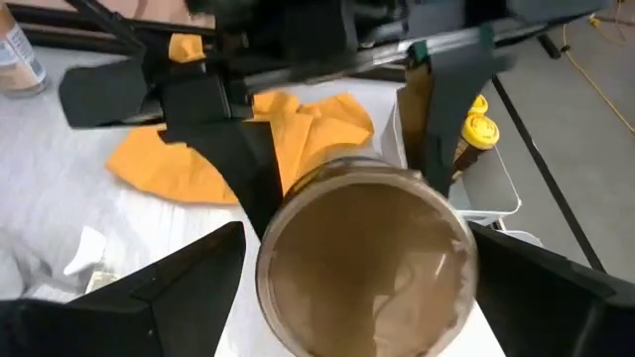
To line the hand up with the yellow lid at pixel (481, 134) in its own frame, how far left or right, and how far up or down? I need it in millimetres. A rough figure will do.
Right 194 mm, down 35 mm.
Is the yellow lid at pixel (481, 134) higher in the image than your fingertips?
Yes.
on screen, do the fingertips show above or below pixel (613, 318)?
Above.
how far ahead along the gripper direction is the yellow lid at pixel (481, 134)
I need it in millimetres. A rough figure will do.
Around 316 mm.
